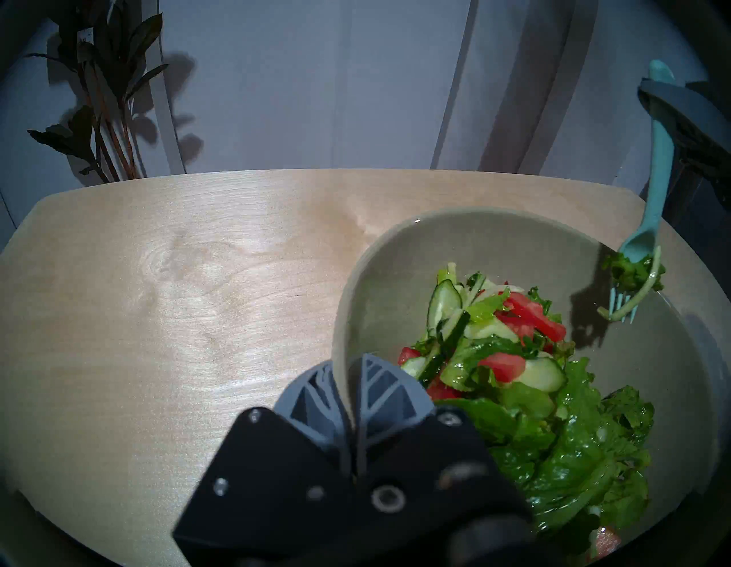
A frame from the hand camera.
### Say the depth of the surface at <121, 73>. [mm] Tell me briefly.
It's about 736 millimetres away.

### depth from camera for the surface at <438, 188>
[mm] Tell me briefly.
About 399 millimetres from the camera.

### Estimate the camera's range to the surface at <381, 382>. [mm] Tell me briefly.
That's 93 millimetres.

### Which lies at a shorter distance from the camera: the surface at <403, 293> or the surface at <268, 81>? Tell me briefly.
the surface at <403, 293>

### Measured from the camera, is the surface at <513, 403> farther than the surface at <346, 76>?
no

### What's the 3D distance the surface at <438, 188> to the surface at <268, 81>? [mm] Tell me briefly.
Roughly 1206 millimetres.

